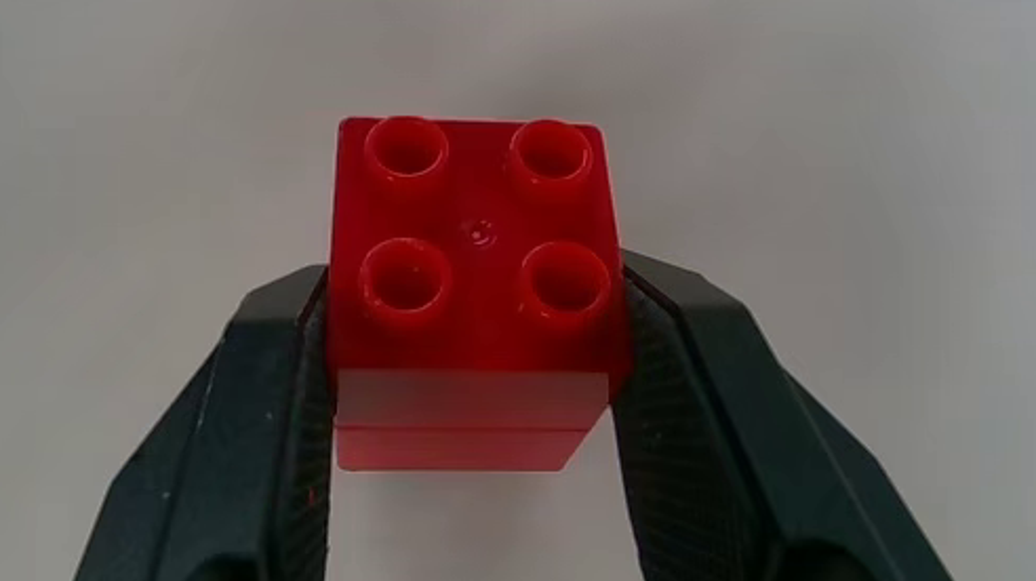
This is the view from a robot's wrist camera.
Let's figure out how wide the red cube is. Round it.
3 cm
